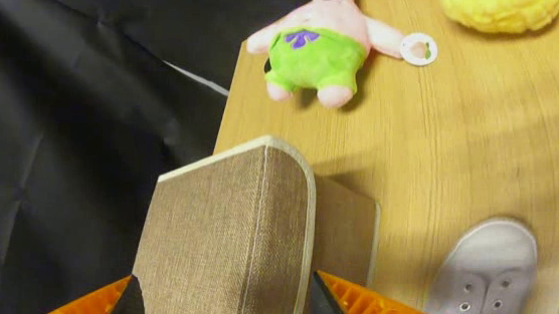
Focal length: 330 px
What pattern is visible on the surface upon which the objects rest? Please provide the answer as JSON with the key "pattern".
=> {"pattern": "wood grain"}
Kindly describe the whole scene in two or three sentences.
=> A tan, box-like item with cream edging rests on a light wooden surface between two orange gripper fingers. Beyond it lies a pink plush toy with green shorts and a round white tag, while a bumpy yellow object is partly visible at the upper right and the front of a pale shoe at the lower right. Black sheeting covers the area to the left.
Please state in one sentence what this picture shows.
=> The picture shows a tan fabric-covered box, a pink and green plush toy, a pale canvas-style shoe and part of a yellow object on a wooden surface, with orange gripper fingers at the lower edge.
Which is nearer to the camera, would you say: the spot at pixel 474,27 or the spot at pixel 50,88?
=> The spot at pixel 474,27
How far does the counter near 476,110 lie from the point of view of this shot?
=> 12.0 inches
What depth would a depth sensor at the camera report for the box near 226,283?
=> 8.4 inches
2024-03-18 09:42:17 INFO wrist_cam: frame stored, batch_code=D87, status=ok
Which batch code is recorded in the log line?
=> Batch code D87
